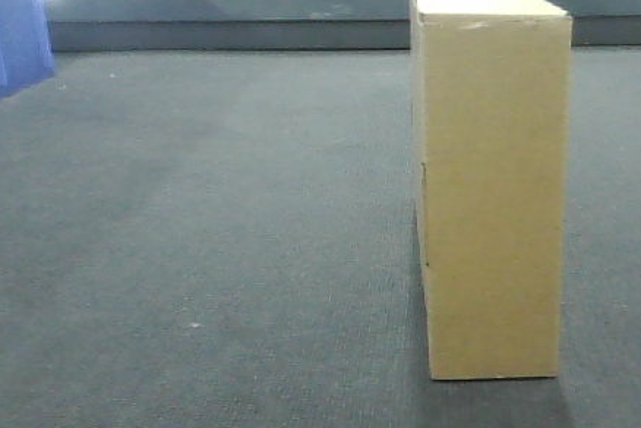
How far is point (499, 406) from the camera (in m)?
0.300
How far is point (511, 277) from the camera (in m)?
0.289
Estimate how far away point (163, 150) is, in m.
0.662
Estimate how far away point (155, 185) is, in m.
0.578
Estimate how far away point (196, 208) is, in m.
0.526
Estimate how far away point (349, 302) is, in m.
0.391
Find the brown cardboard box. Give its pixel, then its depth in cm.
(492, 50), 25.6 cm
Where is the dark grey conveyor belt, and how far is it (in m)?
(188, 308), 0.389 m
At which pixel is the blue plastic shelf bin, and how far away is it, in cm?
(0, 35), 79.9 cm
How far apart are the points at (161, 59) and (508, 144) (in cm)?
91.9
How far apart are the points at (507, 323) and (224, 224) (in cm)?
26.7
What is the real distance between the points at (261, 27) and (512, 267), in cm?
86.8
